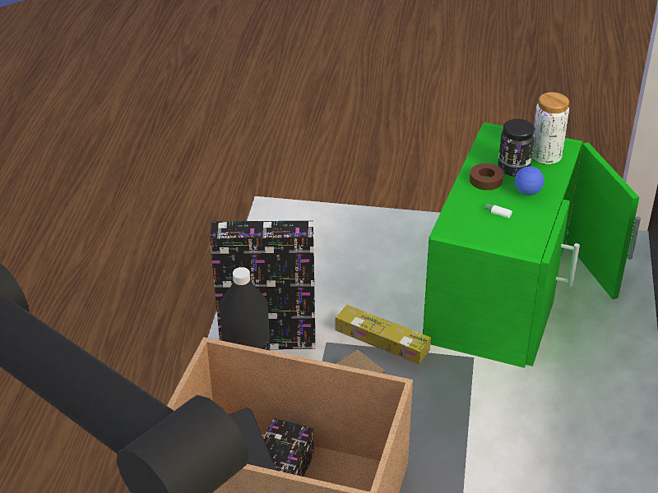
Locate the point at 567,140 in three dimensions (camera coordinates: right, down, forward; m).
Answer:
(0.501, -0.223, 2.411)

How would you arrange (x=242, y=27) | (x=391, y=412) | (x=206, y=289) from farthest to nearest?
(x=242, y=27) > (x=206, y=289) > (x=391, y=412)

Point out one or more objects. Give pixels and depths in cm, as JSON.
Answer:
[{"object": "plug", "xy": [498, 210], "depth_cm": 221.0}, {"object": "ball", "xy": [529, 181], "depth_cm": 222.7}]

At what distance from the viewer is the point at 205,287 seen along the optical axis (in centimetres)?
353.7

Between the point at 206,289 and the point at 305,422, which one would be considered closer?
the point at 305,422

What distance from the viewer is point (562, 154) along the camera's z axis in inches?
92.27

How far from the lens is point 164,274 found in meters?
3.585

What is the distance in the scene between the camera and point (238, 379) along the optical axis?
206.7 centimetres

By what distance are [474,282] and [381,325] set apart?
235 mm

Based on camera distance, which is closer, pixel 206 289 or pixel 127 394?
pixel 127 394

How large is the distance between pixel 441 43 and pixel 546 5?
57.3 centimetres

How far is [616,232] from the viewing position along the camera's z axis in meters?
2.350

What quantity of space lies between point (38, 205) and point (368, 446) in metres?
2.119

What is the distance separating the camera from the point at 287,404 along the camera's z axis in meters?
2.073

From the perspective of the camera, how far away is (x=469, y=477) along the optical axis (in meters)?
2.071

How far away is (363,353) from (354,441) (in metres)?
0.218

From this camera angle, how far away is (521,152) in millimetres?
2270

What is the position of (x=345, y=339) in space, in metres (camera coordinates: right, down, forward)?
(0.033, 0.190, 2.345)
